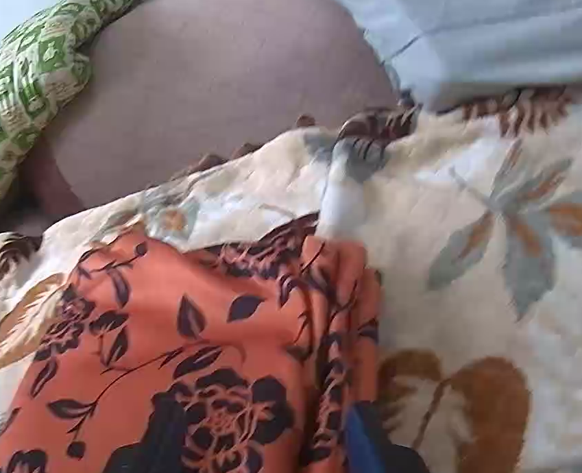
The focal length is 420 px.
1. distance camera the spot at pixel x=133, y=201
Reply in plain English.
The spot at pixel x=133, y=201 appears at a camera distance of 45.7 cm.
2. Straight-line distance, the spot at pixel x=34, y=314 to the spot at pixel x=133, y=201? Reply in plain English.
Measured in 3D, the distance from the spot at pixel x=34, y=314 to the spot at pixel x=133, y=201 is 16.8 cm.
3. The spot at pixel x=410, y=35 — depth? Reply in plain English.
The scene depth at the spot at pixel x=410, y=35 is 31.0 cm.
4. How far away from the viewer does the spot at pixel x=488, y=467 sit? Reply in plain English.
The scene depth at the spot at pixel x=488, y=467 is 16.9 cm.
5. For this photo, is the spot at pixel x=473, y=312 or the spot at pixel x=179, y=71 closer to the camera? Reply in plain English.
In the depth comparison of the spot at pixel x=473, y=312 and the spot at pixel x=179, y=71, the closer one is the spot at pixel x=473, y=312.
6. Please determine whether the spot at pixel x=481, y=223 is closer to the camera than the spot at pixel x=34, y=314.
yes
